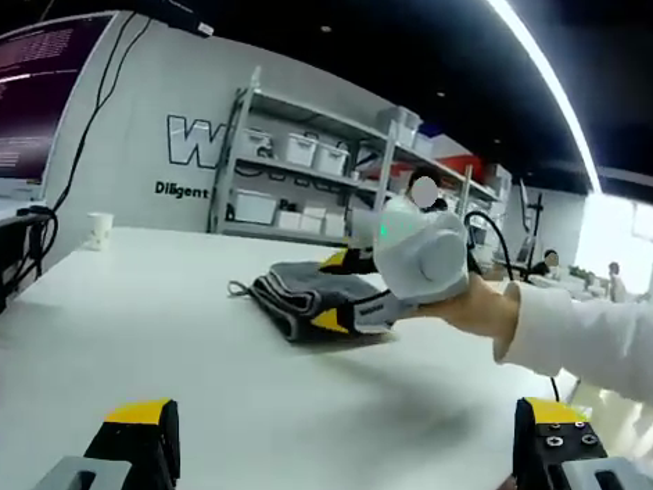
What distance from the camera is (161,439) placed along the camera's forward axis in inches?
2.74

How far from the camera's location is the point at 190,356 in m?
0.26

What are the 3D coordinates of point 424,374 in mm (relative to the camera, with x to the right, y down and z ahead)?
(116, 151, 308)

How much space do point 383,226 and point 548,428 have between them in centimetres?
19.7

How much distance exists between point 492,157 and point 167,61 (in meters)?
5.51

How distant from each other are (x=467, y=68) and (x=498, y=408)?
3816 mm

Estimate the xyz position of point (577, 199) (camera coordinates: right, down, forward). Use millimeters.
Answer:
(5141, -1116, 4359)

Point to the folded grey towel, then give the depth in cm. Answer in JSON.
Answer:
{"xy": [295, 288], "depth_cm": 38.9}

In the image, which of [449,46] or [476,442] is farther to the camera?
[449,46]

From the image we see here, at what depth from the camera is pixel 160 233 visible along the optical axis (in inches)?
36.47

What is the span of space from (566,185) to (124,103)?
7.37 meters

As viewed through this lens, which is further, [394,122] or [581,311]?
[394,122]

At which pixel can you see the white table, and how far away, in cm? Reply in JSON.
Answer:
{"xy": [172, 344], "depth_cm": 26.9}

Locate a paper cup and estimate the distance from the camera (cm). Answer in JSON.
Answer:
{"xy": [97, 229], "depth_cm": 54.0}

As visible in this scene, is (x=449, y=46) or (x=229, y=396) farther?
(x=449, y=46)

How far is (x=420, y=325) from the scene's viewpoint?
487 millimetres

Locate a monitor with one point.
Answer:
(10, 102)

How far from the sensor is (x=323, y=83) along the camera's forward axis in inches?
119.10

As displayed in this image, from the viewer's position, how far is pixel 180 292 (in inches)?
17.01

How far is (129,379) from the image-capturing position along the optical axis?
190 mm

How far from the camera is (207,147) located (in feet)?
8.24
